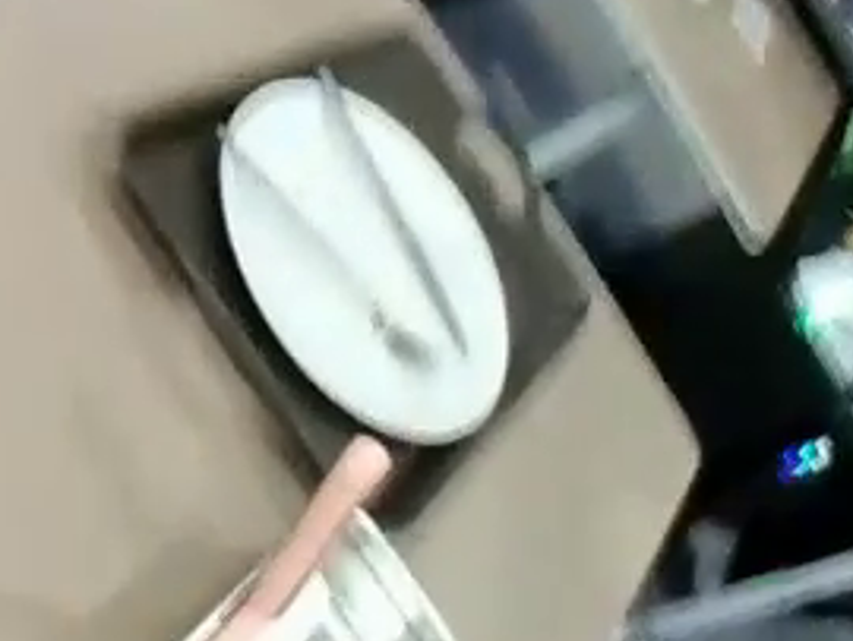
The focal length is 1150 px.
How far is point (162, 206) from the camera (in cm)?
64.7
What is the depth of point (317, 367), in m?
0.665
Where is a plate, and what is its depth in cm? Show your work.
Location: (361, 260)
Edge pixels: (253, 92), (477, 428)
Apparent span = √((477 - 253)² + (428 - 92)²) = 404 px
Physical span ≈ 26.2 cm
Distance = focal length × physical span / apparent span = 1150 × 26.2 / 404 = 74.6 cm
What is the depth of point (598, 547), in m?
0.839
